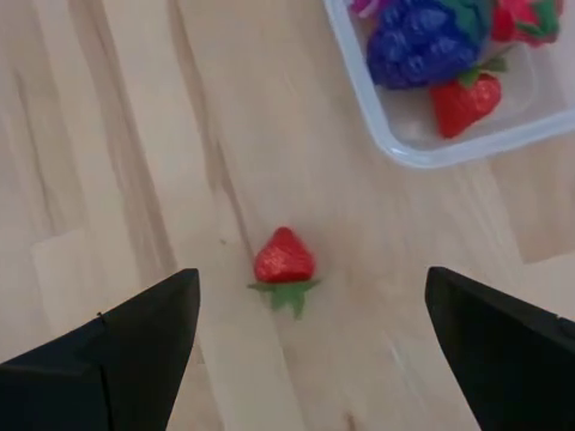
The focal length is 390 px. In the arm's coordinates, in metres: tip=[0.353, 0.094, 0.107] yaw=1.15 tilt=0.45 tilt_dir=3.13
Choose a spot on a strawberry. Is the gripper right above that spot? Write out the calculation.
Strawberry: pixel (284, 258)
Spot straight below the gripper: (331, 260)
Gap right in the image ≈ -0.022 m
Gap up in the image ≈ 0.002 m
Image right, in the arm's axes = (cos(yaw), sin(yaw)) = (cos(1.15), sin(1.15)) = (0.408, 0.913)
Image up, in the arm's axes = (-sin(yaw), cos(yaw)) = (-0.913, 0.408)
Move = gap right × image right + gap up × image up = -0.022 × (0.408, 0.913) + 0.002 × (-0.913, 0.408) = (-0.011, -0.019) m
Goal = tip + move = (0.353, 0.094) + (-0.011, -0.019) = (0.342, 0.075) m
Length of the move = √((-0.011)² + (-0.019)²) = 0.022 m
Lined up (within 0.02 m)? 0.022 ≥ 0.02, so no
